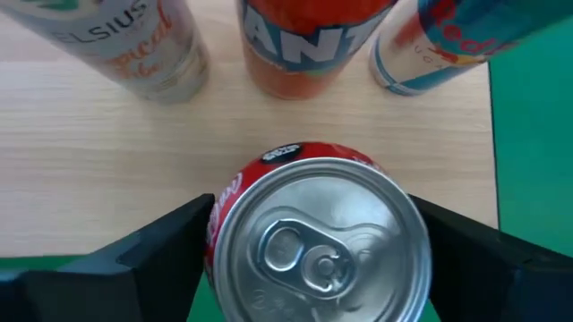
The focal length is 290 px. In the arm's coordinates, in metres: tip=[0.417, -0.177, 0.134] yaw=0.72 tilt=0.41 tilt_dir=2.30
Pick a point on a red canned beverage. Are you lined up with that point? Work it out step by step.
Red canned beverage: pixel (319, 258)
Where the gripper would land: (312, 210)
Error right in the picture ≈ -0.001 m
Error up in the picture ≈ -0.010 m
Picture right, in the arm's axes = (cos(yaw), sin(yaw)) = (cos(0.72), sin(0.72)) = (0.752, 0.659)
Picture up, in the arm's axes = (-sin(yaw), cos(yaw)) = (-0.659, 0.752)
Move = error right × picture right + error up × picture up = -0.001 × (0.752, 0.659) + (-0.010) × (-0.659, 0.752) = (0.006, -0.008) m
Target = tip + move = (0.417, -0.177) + (0.006, -0.008) = (0.423, -0.185) m
Distance to move = √(0.006² + (-0.008)²) = 0.010 m
Lined up (within 0.02 m)? 0.010 < 0.02, so yes
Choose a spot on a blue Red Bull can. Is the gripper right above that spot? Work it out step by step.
Blue Red Bull can: pixel (442, 36)
Where the gripper would land: (312, 210)
Error right in the picture ≈ 0.060 m
Error up in the picture ≈ 0.075 m
Picture right, in the arm's axes = (cos(yaw), sin(yaw)) = (cos(0.72), sin(0.72)) = (0.752, 0.659)
Picture up, in the arm's axes = (-sin(yaw), cos(yaw)) = (-0.659, 0.752)
Move = error right × picture right + error up × picture up = 0.060 × (0.752, 0.659) + 0.075 × (-0.659, 0.752) = (-0.004, 0.096) m
Target = tip + move = (0.417, -0.177) + (-0.004, 0.096) = (0.413, -0.081) m
Distance to move = √((-0.004)² + 0.096²) = 0.096 m
Lined up (within 0.02 m)? 0.096 ≥ 0.02, so no
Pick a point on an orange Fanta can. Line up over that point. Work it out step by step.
Orange Fanta can: pixel (305, 35)
Where the gripper would land: (312, 210)
Error right in the picture ≈ -0.003 m
Error up in the picture ≈ 0.060 m
Picture right, in the arm's axes = (cos(yaw), sin(yaw)) = (cos(0.72), sin(0.72)) = (0.752, 0.659)
Picture up, in the arm's axes = (-sin(yaw), cos(yaw)) = (-0.659, 0.752)
Move = error right × picture right + error up × picture up = -0.003 × (0.752, 0.659) + 0.060 × (-0.659, 0.752) = (-0.042, 0.043) m
Target = tip + move = (0.417, -0.177) + (-0.042, 0.043) = (0.375, -0.134) m
Distance to move = √((-0.042)² + 0.043²) = 0.060 m
Lined up already (within 0.02 m)? 0.060 ≥ 0.02, so no
